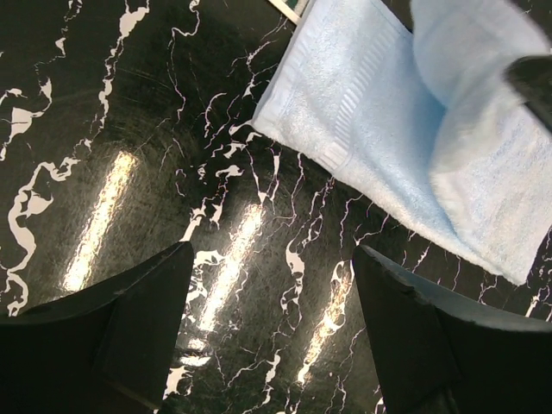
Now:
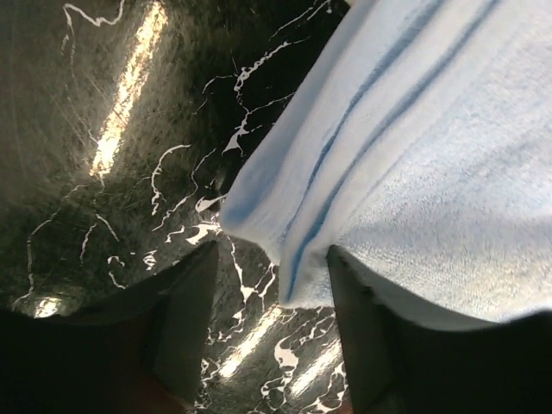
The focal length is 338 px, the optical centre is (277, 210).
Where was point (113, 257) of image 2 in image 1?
[179, 170]
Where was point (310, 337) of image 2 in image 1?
[309, 239]
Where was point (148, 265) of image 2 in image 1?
[200, 175]
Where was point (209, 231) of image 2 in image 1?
[237, 148]
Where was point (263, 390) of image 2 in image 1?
[282, 302]
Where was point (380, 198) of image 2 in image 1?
[327, 103]
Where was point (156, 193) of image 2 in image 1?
[207, 122]
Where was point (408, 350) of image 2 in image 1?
on the gripper
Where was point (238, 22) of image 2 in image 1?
[246, 33]
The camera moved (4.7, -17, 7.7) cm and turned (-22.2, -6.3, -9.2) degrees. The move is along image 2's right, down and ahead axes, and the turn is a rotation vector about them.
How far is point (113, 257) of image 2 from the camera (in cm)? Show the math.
Match in image 1: (179, 170)
Lens distortion: small
Corrected for the turn = (179, 170) rotated by (22.2, 6.3, 9.2) degrees = (227, 12)
Disparity in y = 12 - 257 = -245 px
Pixels from centre = 12 - 210 = -198 px
Depth = (focal length * move down - pixels from centre * move ahead) / disparity = (338 * (-17) - (-198) * 7.7) / (-245) = (-5746 - (-1524.6)) / (-245) = -4221.4 / (-245) = 17.2 cm
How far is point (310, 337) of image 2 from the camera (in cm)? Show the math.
Match in image 1: (309, 239)
Lens distortion: small
Corrected for the turn = (309, 239) rotated by (22.2, 6.3, 9.2) degrees = (355, 113)
Disparity in y = 113 - 337 = -224 px
Pixels from centre = 113 - 210 = -97 px
Depth = (focal length * move down - pixels from centre * move ahead) / disparity = (338 * (-17) - (-97) * 7.7) / (-224) = (-5746 - (-746.9)) / (-224) = -4999.1 / (-224) = 22.3 cm
